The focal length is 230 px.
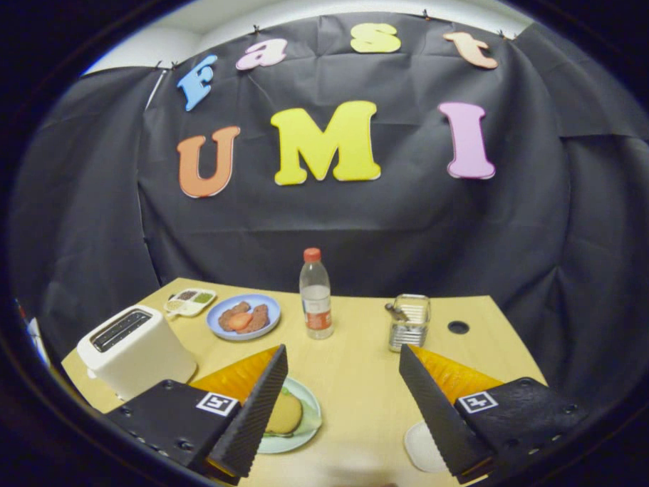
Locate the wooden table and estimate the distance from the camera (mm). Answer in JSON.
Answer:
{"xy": [352, 372], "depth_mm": 378}

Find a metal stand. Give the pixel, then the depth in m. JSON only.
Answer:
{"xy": [409, 321], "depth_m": 0.383}

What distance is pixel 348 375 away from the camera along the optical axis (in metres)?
0.37

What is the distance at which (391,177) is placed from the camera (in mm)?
687

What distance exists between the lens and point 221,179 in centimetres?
81.6

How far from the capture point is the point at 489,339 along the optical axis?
0.37 metres

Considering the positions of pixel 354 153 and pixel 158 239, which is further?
pixel 158 239

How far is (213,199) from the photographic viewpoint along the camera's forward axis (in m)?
0.84

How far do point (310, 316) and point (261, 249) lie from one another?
45.5cm

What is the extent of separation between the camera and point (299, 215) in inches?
31.20

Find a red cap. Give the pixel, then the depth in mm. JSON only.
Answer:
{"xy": [313, 256], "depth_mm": 446}

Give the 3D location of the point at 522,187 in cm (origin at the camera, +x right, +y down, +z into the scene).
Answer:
(67.7, -23.2, 54.5)

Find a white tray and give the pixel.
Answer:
(420,446)

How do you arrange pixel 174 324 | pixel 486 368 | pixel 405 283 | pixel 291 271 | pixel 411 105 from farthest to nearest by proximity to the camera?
pixel 291 271 > pixel 405 283 > pixel 411 105 > pixel 174 324 > pixel 486 368

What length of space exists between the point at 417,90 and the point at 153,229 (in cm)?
131.1

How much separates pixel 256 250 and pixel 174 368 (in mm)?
610

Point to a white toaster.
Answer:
(133, 346)

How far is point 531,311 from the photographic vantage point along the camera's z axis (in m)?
0.60

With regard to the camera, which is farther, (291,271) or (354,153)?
(291,271)

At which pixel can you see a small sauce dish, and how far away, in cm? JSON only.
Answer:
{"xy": [190, 301], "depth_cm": 64.5}

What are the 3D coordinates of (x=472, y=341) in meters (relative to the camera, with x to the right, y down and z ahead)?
(0.323, 0.252, 0.384)

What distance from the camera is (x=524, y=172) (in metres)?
0.52

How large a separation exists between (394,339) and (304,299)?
212mm
